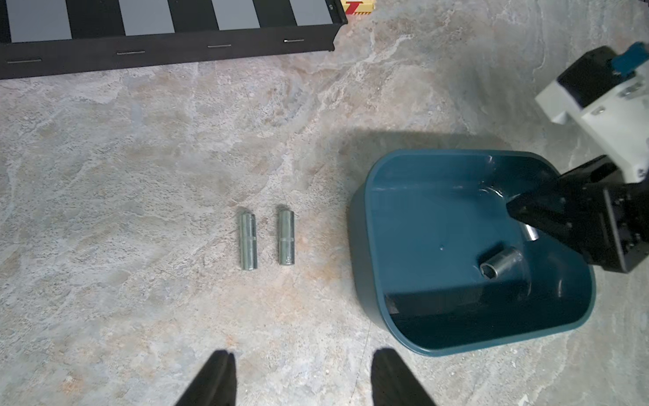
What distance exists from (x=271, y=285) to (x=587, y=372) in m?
0.382

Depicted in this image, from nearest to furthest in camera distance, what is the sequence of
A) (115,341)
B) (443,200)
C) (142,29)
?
(115,341), (142,29), (443,200)

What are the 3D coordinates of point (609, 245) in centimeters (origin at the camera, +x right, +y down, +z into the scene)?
(21.4, 2.9, 23.7)

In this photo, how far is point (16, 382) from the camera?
198 millimetres

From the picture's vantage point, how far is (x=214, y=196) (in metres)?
0.272

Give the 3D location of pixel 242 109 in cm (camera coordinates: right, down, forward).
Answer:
(-8.6, -9.1, 30.1)

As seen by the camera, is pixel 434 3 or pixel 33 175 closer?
pixel 33 175

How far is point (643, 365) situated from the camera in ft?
1.302

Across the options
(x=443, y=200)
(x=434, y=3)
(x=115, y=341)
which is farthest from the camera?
(x=434, y=3)

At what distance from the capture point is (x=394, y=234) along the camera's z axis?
32.1 cm

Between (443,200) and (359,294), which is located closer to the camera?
(359,294)

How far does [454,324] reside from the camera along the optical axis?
0.301m

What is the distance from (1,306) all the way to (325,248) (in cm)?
26.0

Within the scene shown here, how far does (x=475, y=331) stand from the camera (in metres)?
0.283

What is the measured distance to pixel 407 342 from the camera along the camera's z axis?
0.233 m

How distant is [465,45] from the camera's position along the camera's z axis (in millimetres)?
437

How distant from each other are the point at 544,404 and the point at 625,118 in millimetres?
283

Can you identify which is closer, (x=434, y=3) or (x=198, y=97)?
(x=198, y=97)

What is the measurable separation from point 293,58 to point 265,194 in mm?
158

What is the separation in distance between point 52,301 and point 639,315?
650 millimetres

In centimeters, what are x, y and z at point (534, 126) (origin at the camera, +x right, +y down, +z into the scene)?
(29.6, -10.2, 43.6)

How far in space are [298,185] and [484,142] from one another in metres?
0.260

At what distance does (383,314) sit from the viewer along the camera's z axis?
232 mm
